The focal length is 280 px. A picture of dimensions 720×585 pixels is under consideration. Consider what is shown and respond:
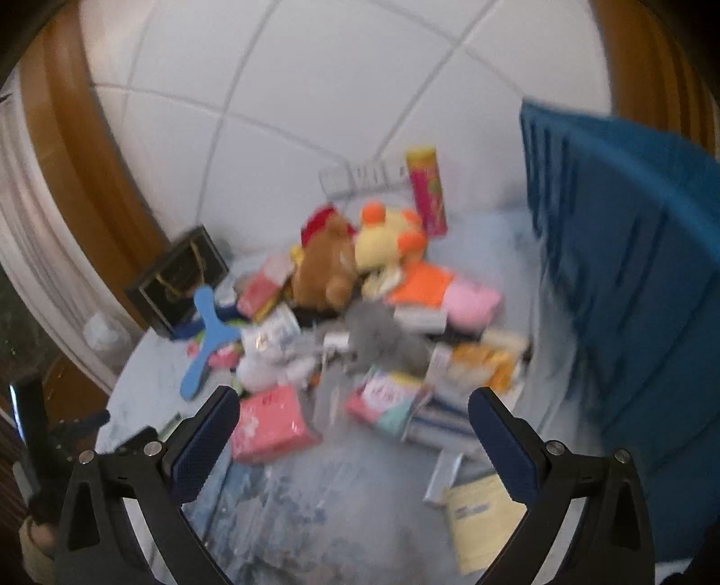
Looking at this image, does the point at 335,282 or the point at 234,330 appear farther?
the point at 234,330

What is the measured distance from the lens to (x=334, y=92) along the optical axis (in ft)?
1.637

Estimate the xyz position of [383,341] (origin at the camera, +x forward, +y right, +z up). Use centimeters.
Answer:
(34.9, 3.6, -4.4)

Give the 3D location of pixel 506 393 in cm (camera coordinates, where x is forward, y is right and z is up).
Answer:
(27.0, 17.3, -9.7)

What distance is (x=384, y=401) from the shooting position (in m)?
0.315

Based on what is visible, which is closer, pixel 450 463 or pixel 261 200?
pixel 450 463

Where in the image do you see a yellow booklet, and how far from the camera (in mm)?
[486, 518], 198 mm

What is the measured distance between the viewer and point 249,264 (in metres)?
0.786

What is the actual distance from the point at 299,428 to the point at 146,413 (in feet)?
1.452

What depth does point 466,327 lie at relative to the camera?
36.0 cm

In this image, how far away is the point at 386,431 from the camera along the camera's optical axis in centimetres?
29.8

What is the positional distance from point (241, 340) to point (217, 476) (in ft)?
0.855

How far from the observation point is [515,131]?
490mm

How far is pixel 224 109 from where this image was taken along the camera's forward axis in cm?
52.9

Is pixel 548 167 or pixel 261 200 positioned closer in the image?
pixel 548 167

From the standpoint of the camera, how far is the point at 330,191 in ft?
2.234

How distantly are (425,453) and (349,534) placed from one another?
0.445 feet

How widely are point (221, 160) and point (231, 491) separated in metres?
0.781
